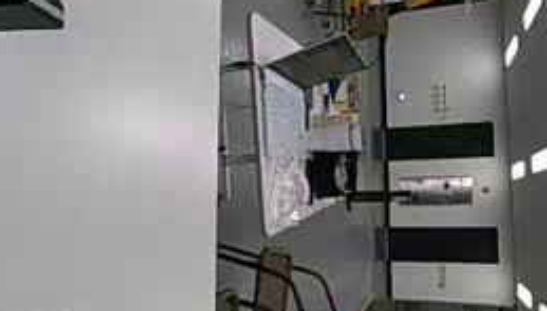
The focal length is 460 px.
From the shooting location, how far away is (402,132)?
9.95 metres

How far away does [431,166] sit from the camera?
9705 mm

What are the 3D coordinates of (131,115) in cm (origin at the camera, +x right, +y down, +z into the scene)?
(-16.2, -4.6, 52.7)

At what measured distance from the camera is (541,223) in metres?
6.94

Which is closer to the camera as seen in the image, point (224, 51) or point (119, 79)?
point (119, 79)

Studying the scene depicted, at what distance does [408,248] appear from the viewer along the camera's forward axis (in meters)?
9.79

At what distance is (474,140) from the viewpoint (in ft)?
30.89

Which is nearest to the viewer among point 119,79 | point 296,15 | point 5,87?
point 5,87

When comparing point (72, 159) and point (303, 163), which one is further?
point (303, 163)

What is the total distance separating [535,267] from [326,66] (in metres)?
7.68

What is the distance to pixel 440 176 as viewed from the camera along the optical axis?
9630mm

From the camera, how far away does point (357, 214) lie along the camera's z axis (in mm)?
7147

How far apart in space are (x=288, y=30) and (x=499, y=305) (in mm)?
7966

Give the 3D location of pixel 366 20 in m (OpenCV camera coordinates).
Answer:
(0.892, -1.300, 4.450)

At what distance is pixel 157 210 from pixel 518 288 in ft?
32.24

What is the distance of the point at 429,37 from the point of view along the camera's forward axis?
31.810 feet

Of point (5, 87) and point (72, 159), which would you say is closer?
point (5, 87)

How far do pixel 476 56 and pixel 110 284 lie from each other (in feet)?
33.20

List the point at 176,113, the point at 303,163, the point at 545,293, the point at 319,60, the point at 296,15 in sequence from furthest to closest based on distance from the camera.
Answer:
the point at 545,293 > the point at 296,15 > the point at 303,163 > the point at 319,60 > the point at 176,113

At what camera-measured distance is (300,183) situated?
145.8cm

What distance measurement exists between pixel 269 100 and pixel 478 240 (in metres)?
9.29

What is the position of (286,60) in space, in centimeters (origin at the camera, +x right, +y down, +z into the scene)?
(3.3, -25.1, 122.2)

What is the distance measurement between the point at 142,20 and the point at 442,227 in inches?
389.22
